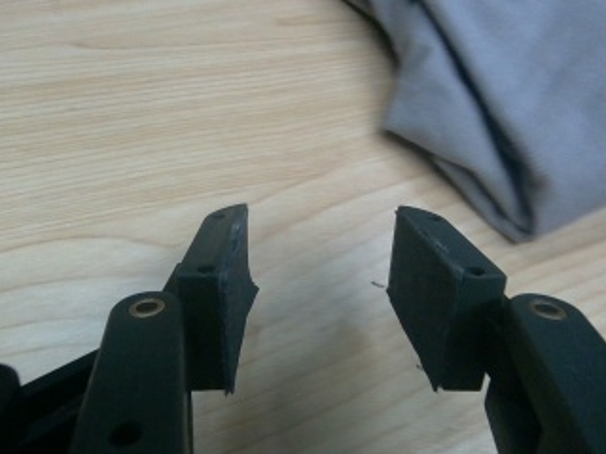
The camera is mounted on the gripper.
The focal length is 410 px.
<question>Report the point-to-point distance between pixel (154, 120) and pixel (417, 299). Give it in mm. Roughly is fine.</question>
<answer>120 millimeters</answer>
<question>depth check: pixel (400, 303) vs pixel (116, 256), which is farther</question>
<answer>Pixel (116, 256)</answer>
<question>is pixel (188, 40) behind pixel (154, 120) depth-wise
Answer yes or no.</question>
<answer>Yes</answer>
